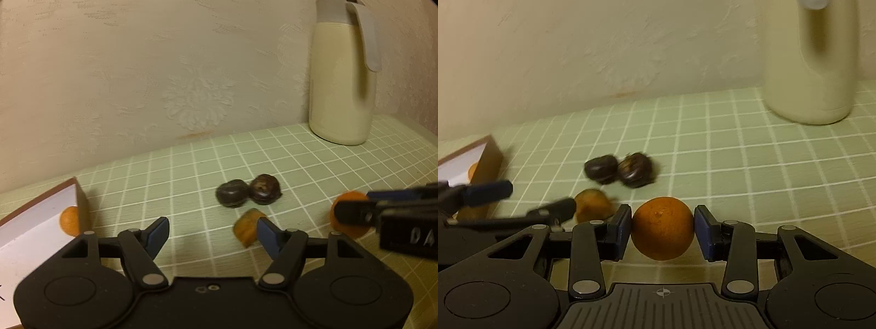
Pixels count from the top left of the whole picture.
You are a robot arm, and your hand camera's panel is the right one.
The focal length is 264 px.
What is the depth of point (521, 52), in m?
0.41
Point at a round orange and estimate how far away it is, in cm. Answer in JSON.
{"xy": [663, 228], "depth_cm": 12.5}
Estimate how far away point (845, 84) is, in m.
0.24
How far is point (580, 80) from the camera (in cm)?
43.8
